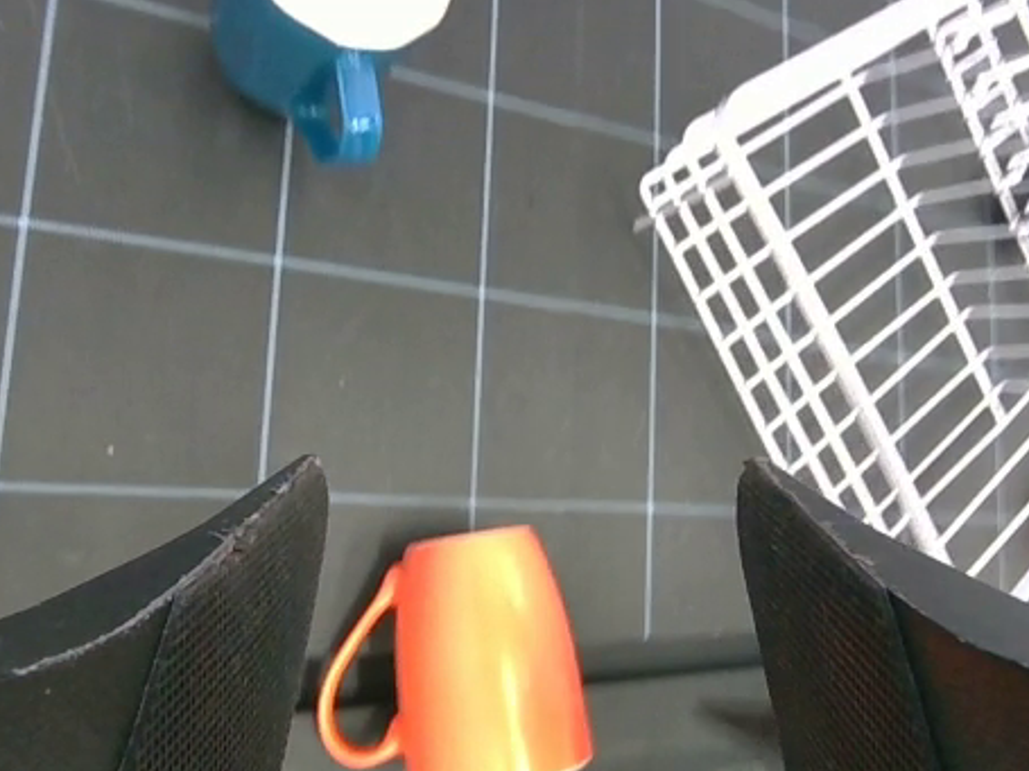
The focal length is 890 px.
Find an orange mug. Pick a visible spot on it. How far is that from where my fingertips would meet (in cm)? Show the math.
Where the fingertips would meet: pixel (529, 493), depth ~ 14.9 cm
Orange mug: pixel (489, 724), depth ~ 35.7 cm
Forward = object depth - fingertip depth = 35.7 - 14.9 = 20.8 cm
Right of the fingertips ~ -2.1 cm
Down from the fingertips ~ 11.9 cm
Straight-line distance = sqrt(forward**2 + right**2 + down**2) = sqrt(20.8**2 + (-2.1)**2 + 11.9**2) = 24.1 cm
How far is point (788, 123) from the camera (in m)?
0.581
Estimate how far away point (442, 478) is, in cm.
44.1
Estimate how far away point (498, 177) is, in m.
0.475
